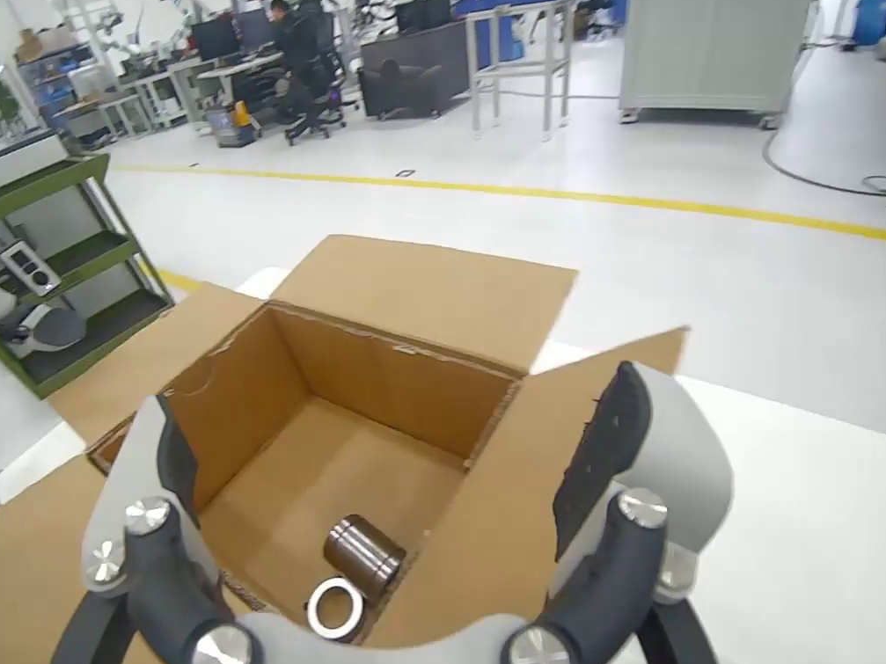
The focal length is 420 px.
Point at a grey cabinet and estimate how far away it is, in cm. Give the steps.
Location: (707, 38)
Edges: (624, 29), (805, 33)
Size in the image = √((805 − 624)² + (33 − 29)²) = 181 px
True size ≈ 102.9 cm
Distance = focal length × true size ÷ size in the image = 420 × 102.9 ÷ 181 = 238.8 cm
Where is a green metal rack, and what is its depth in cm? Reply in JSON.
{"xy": [96, 261], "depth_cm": 160.5}
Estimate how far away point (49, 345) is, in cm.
42.6
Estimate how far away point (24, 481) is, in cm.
58.5
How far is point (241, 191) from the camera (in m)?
3.508
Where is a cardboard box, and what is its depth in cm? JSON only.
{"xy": [389, 390], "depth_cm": 45.1}
